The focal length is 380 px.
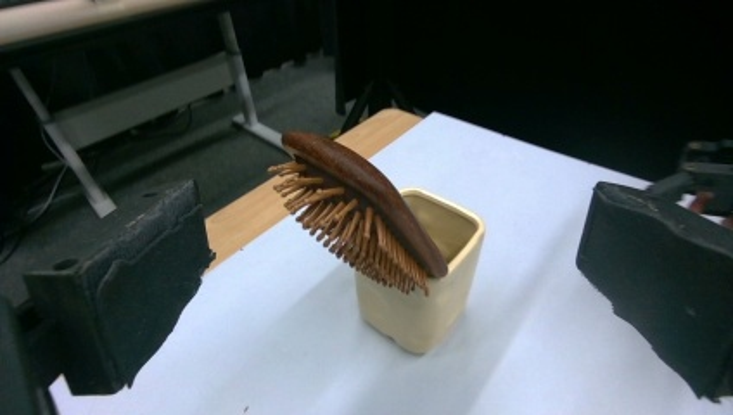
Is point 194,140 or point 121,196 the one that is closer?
point 121,196

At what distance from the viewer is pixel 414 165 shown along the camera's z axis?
1.739ft

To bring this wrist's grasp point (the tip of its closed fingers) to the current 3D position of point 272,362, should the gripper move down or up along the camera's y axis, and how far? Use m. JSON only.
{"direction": "down", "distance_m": 0.131}

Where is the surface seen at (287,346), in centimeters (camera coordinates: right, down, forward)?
(-7.0, 12.4, 33.3)

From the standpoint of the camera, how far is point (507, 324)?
0.34 metres

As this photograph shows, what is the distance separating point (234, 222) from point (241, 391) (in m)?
0.23

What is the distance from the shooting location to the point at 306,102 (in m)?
2.06

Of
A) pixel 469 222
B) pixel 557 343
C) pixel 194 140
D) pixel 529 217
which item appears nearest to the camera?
pixel 469 222

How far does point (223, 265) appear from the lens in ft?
1.33

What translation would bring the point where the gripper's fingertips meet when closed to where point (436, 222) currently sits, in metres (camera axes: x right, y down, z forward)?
(0.050, 0.010, 0.211)

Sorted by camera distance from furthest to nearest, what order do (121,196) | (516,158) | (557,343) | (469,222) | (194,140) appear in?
(194,140), (121,196), (516,158), (557,343), (469,222)

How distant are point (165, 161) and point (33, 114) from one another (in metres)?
0.47

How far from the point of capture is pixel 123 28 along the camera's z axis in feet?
2.74

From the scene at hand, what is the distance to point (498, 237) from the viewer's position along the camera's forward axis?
0.42 metres

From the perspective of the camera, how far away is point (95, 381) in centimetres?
6.2

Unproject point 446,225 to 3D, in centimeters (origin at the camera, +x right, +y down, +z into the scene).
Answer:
(6.7, 1.5, 31.6)

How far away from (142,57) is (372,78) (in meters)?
1.06

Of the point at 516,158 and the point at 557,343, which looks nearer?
the point at 557,343

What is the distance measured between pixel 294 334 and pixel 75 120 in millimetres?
1417

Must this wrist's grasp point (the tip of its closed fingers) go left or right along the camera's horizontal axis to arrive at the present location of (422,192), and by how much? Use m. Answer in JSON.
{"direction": "right", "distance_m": 0.037}

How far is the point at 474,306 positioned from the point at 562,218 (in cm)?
17.5

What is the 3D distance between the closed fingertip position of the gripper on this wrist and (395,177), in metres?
0.40

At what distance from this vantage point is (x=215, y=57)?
160.5 cm

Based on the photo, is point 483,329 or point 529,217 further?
point 529,217

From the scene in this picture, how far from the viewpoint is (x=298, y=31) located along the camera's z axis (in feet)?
7.62

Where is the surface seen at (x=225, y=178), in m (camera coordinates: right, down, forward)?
(-0.600, -0.123, 1.593)

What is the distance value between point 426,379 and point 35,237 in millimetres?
1691
